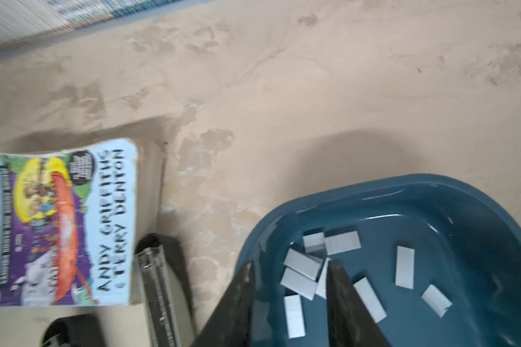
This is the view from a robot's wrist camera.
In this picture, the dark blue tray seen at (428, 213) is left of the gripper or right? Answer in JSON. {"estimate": "right"}
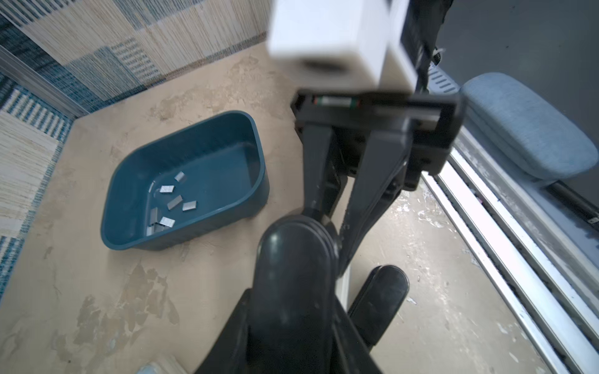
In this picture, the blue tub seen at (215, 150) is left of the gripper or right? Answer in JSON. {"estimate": "left"}
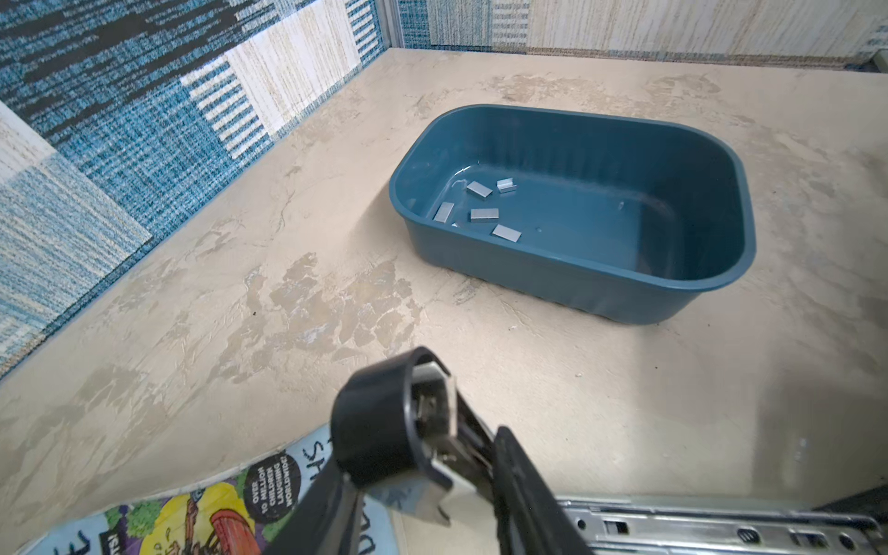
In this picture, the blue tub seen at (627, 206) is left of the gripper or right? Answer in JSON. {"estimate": "right"}
